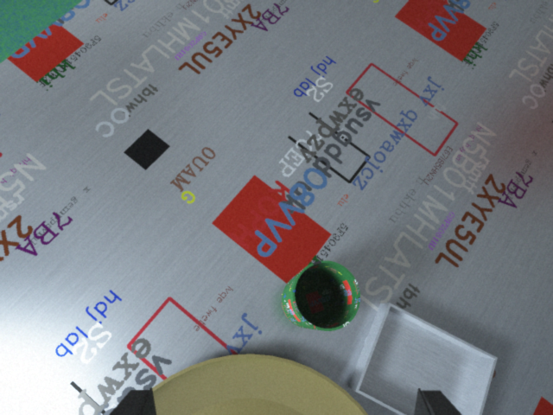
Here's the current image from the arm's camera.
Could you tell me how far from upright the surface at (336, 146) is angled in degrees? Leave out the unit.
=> 90
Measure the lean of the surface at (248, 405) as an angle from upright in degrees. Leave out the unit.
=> 90
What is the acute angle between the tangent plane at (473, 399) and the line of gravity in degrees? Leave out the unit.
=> 1
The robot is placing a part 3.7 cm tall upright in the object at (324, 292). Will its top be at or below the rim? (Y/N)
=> Y
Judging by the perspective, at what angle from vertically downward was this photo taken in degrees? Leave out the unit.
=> 18
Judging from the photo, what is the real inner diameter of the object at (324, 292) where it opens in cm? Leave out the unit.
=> 4.1
